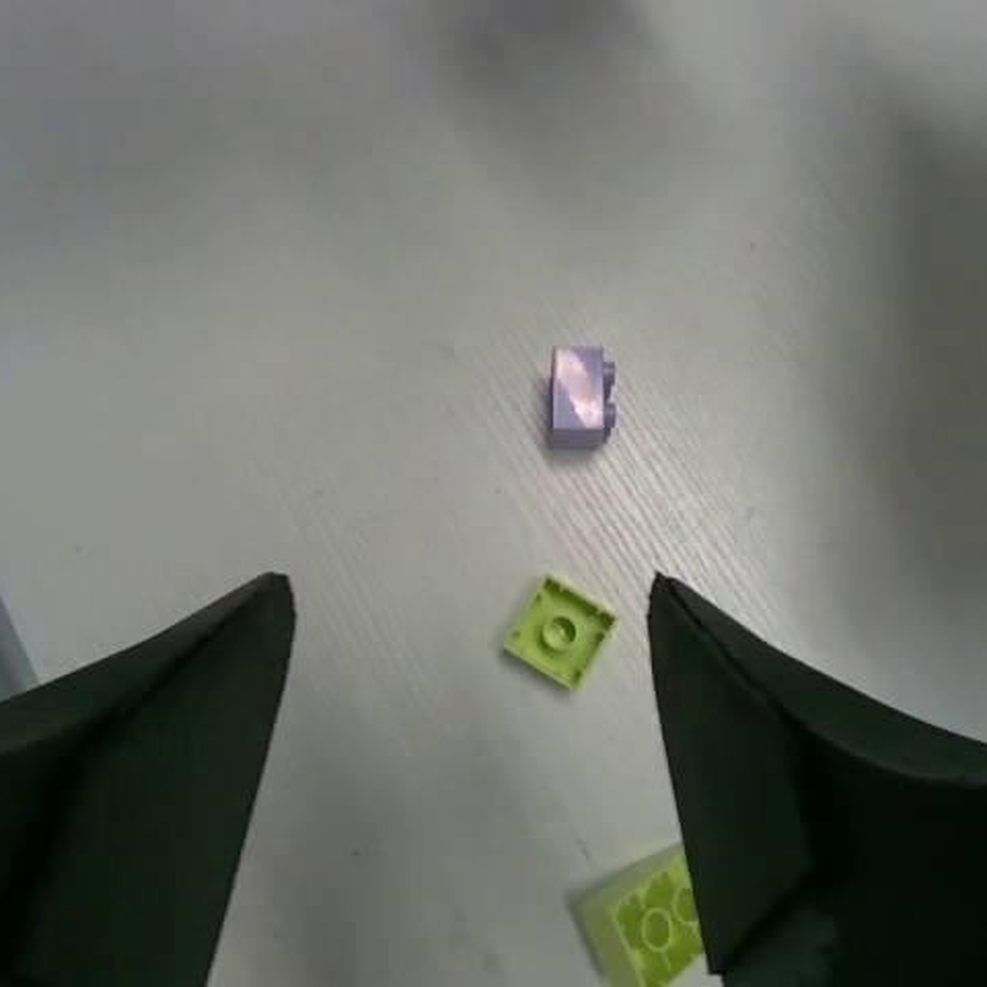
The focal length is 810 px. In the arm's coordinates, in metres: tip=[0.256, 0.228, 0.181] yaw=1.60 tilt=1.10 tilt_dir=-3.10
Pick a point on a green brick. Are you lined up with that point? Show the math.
Green brick: at (560, 636)
Spot straight below the gripper: (501, 641)
Gap right in the image ≈ 0.023 m
Gap up in the image ≈ 0.001 m
Image right, in the arm's axes = (cos(yaw), sin(yaw)) = (cos(1.60), sin(1.60)) = (-0.029, 1.000)
Image up, in the arm's axes = (-sin(yaw), cos(yaw)) = (-1.000, -0.029)
Move = gap right × image right + gap up × image up = 0.023 × (-0.029, 1.000) + 0.001 × (-1.000, -0.029) = (-0.002, 0.023) m
Target = tip + move = (0.256, 0.228) + (-0.002, 0.023) = (0.254, 0.251) m
Length of the move = √((-0.002)² + 0.023²) = 0.023 m
Lined up (within 0.02 m)? 0.023 ≥ 0.02, so no
